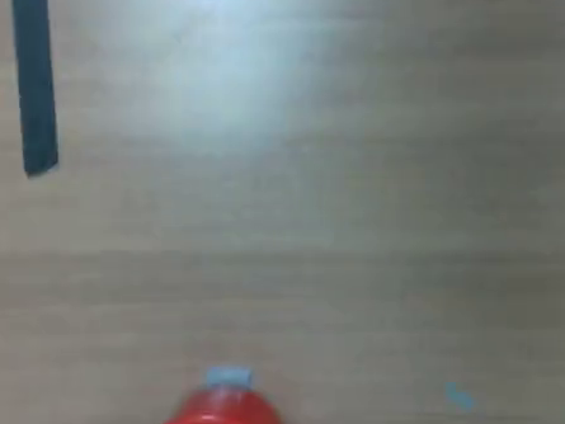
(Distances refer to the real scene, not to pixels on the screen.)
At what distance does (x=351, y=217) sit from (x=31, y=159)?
0.722 ft

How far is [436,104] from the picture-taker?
51.0cm

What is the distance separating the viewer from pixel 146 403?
0.556 meters

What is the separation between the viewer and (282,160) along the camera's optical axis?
524 millimetres

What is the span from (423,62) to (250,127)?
12.3cm

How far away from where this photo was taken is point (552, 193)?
51.2cm

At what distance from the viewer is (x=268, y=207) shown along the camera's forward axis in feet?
1.735

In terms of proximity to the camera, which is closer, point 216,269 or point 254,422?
point 254,422

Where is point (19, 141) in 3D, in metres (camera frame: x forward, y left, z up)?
(0.536, 0.177, 0.048)

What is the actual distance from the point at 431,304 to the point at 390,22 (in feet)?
0.630

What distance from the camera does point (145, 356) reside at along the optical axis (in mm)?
551

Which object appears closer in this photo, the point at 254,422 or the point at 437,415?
the point at 254,422

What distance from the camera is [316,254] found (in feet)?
1.742

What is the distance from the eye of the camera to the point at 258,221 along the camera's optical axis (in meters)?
0.531

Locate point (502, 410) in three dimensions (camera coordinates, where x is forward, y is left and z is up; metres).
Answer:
(0.536, -0.152, -0.137)

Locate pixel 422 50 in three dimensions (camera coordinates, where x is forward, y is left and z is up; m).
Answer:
(0.506, -0.092, 0.107)

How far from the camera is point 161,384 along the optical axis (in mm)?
553

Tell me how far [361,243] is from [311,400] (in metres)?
0.117

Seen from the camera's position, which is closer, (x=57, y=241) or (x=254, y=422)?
(x=254, y=422)

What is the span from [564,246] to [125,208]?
298 mm
